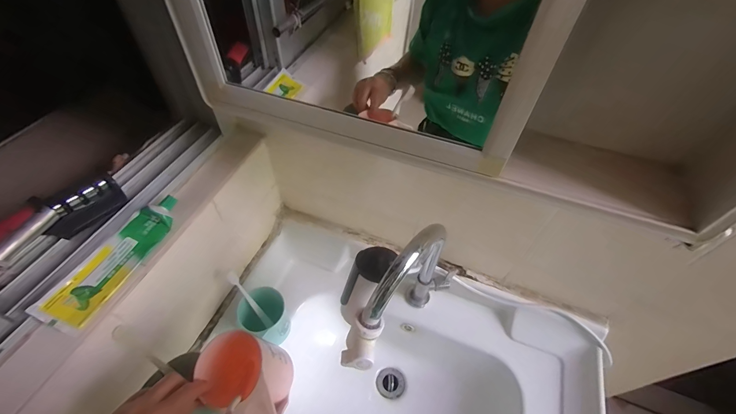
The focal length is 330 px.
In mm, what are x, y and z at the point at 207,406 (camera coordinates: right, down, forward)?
(-188, 234, 393)

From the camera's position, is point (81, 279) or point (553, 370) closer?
point (81, 279)

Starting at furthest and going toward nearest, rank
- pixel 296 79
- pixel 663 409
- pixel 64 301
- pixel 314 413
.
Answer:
pixel 663 409 → pixel 296 79 → pixel 314 413 → pixel 64 301

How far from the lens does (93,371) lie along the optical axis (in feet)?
1.374

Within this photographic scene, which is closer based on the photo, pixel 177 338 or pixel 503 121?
pixel 503 121

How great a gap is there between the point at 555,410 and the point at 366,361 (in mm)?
438

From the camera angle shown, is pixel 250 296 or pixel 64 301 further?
pixel 250 296

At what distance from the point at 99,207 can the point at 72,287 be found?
4.51 inches

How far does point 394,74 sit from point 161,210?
59.5 centimetres

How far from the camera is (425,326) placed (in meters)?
0.787

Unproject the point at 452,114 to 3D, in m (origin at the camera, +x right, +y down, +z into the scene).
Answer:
(0.187, -0.206, 0.744)

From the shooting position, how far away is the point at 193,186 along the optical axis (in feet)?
1.824

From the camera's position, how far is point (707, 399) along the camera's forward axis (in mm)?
1296

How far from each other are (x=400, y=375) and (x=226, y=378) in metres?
0.466

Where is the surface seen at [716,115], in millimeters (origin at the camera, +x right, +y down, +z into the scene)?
(354, -93, 340)

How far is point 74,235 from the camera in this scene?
1.493 feet

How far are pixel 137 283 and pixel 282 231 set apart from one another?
1.183 feet

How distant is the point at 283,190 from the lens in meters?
0.788

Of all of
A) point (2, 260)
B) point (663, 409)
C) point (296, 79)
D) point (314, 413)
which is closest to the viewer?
point (2, 260)

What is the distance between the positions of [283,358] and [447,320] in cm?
45.2

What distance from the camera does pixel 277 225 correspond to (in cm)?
79.4

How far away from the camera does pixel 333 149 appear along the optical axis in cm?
78.8

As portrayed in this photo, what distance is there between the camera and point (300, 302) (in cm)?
73.0
